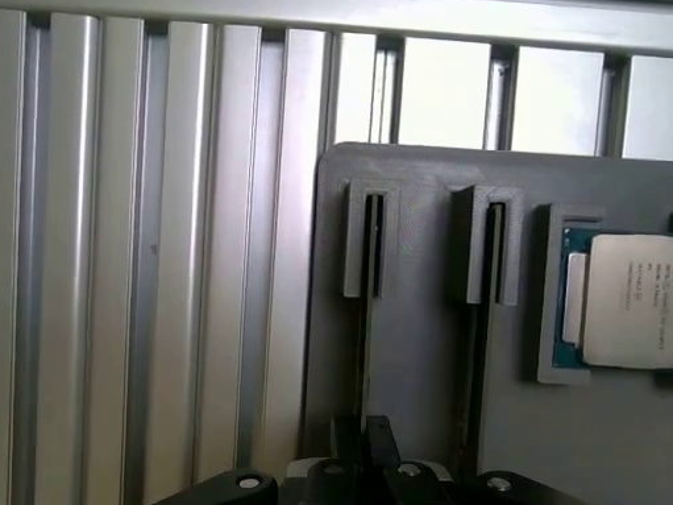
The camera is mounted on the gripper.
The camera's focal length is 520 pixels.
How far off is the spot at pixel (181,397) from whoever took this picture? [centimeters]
Looks like 17.9 cm.
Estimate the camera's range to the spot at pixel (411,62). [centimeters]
I'd estimate 18.3 cm.
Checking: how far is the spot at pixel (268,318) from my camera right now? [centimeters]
Depth: 18.1 cm.
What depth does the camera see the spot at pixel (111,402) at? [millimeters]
Roughly 178 mm from the viewpoint.
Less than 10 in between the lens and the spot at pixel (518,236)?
Yes.
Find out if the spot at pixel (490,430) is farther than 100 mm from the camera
Yes.
